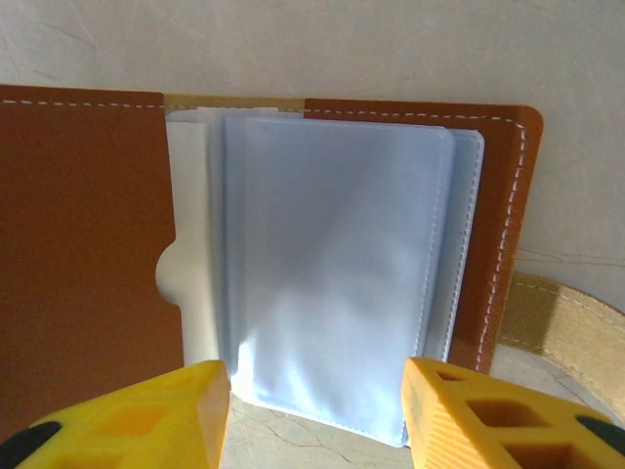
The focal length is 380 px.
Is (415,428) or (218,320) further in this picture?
(218,320)

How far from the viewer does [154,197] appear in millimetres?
116

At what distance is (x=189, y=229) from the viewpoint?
11.7cm

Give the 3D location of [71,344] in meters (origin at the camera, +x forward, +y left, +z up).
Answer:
(0.118, 0.074, -0.034)

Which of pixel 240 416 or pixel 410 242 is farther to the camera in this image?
pixel 240 416

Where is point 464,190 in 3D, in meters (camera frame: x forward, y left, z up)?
(0.094, -0.038, 0.011)

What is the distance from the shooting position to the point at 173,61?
0.392ft

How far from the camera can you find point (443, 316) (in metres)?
0.106

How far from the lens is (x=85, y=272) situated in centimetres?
11.6

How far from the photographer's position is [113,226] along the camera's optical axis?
4.56 inches

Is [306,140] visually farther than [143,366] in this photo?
No

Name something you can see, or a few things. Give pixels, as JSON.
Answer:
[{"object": "clear sleeves", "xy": [331, 264]}]

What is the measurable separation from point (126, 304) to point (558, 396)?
0.427 feet

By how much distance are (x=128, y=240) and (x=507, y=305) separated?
0.365 feet

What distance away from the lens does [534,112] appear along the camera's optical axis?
0.089 meters

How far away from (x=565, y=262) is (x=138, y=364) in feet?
0.426

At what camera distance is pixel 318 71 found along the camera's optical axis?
105 mm
